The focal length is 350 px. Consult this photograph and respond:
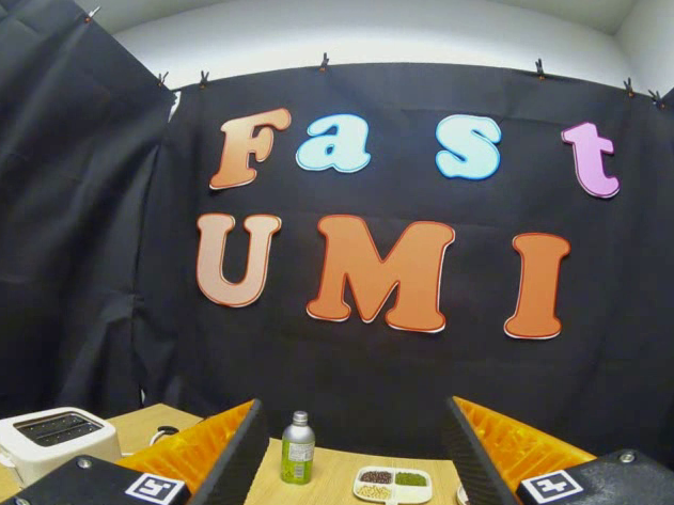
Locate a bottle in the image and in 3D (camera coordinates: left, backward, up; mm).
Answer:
[297,448], at (81, -564, -425)

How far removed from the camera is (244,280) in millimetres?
1059

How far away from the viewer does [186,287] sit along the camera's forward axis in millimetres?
1139

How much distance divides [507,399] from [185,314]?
1.058m

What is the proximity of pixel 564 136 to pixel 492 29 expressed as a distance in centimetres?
91.0

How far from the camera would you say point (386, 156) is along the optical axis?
1038 mm

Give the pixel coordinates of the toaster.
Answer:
[52, 440]

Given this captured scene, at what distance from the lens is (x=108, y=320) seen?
1.058 meters

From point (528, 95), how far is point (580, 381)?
1.087 m

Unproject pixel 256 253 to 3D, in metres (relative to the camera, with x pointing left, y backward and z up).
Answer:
(0.247, -1.060, -0.003)

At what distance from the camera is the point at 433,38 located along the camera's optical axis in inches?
51.27

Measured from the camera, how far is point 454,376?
0.820m

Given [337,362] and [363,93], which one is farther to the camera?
[363,93]

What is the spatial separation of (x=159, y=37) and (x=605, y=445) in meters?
3.519

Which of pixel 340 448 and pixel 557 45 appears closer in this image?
pixel 340 448

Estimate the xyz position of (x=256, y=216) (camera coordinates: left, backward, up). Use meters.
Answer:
(0.258, -1.101, 0.134)

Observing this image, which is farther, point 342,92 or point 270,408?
point 342,92

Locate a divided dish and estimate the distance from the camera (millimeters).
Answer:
(392, 486), 552 millimeters

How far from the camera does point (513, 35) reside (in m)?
1.230

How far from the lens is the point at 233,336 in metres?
1.040
